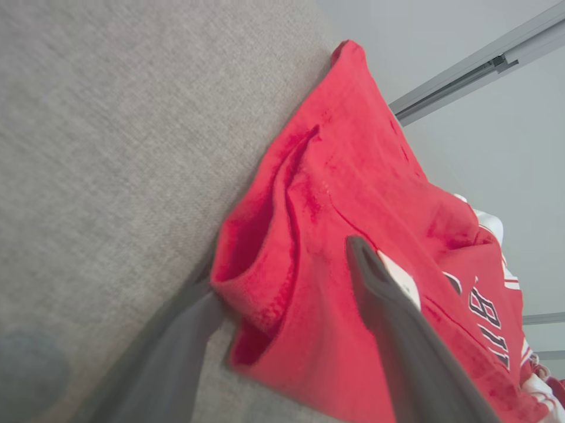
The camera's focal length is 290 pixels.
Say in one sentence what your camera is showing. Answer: A crumpled red cloth item with some white parts lies on a grey fabric-like surface, with two blurry dark gripper fingers in front of it.
In this picture, how far from the camera is the lettering at 486,314, in centimeters? Answer: About 23.7 centimeters
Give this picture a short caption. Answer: Red fabric with white details draped on a grey surface.
Depth of point 74,118 from the viewer, in centimeters? Answer: About 7.6 centimeters
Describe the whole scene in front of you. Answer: A bright red piece of fabric, possibly a garment, lies in folds across the view, with white patches and some white lettering toward the right. To the left is a grey, textured surface, and at the upper right is a smooth, pale grey area with a metallic-looking strip. Two dark, out-of-focus gripper fingers reach in from the bottom.
